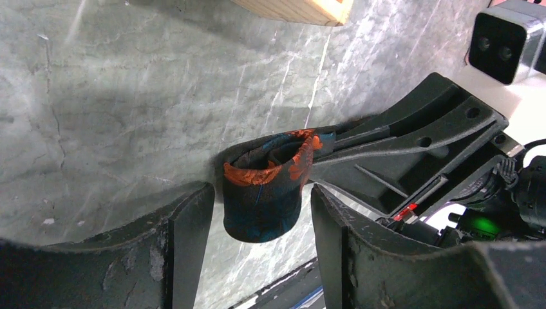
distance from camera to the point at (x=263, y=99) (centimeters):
16.2
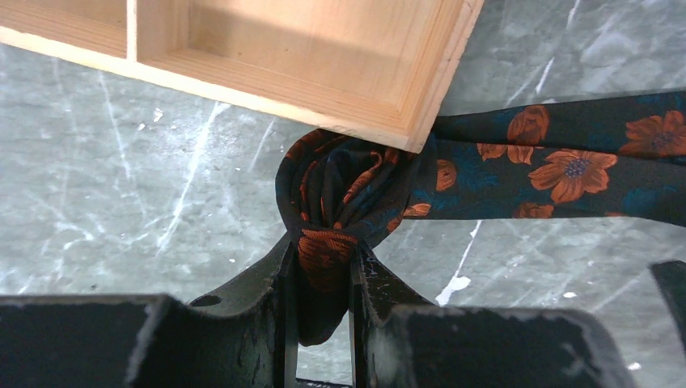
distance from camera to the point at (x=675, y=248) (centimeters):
22.1
